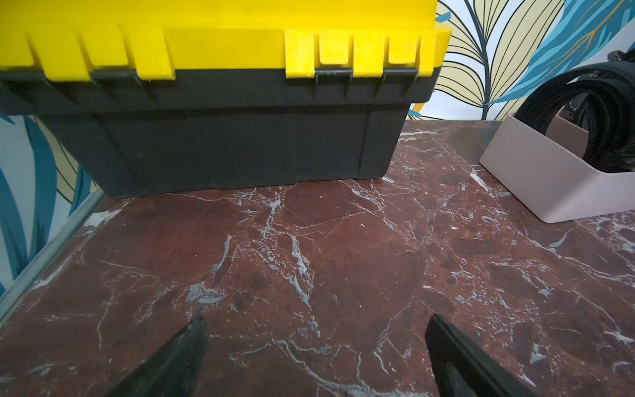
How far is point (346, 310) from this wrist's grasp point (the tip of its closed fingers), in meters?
0.097

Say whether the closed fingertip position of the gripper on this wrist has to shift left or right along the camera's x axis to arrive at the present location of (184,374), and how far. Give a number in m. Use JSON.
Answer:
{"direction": "left", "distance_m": 0.048}

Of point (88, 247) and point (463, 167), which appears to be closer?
point (88, 247)

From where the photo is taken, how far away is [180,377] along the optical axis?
0.079 m

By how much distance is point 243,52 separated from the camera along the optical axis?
159 mm

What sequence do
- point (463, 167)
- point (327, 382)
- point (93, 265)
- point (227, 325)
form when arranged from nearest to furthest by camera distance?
point (327, 382) → point (227, 325) → point (93, 265) → point (463, 167)

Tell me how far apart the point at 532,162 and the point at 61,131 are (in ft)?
1.547

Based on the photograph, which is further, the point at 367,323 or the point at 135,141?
the point at 135,141

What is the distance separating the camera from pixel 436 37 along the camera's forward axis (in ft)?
0.571

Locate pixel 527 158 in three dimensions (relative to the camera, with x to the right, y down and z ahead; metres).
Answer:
(0.250, -0.044, 0.264)

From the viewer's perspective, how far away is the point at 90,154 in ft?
0.674

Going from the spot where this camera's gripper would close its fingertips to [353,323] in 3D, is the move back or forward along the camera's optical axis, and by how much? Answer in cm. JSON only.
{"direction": "forward", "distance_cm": 8.0}

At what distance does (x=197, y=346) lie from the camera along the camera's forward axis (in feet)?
0.289

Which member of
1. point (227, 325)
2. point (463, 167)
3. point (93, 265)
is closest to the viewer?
point (227, 325)

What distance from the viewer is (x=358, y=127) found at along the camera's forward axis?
230 mm

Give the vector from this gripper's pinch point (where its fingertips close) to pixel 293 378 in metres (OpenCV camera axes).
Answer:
(-0.016, 0.065, 0.055)

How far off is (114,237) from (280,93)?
20.8cm

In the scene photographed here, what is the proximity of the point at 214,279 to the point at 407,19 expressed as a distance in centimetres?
25.2

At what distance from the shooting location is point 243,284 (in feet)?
0.630

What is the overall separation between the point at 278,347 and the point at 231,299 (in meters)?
0.053

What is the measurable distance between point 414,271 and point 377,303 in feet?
0.165

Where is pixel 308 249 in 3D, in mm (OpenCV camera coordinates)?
(-9, 48, 218)

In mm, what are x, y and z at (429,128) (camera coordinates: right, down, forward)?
(198, -114, 394)

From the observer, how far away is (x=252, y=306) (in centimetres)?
18.1

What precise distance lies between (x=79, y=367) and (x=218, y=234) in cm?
12.1

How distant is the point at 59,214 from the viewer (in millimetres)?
276

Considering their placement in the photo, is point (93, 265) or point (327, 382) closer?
point (327, 382)
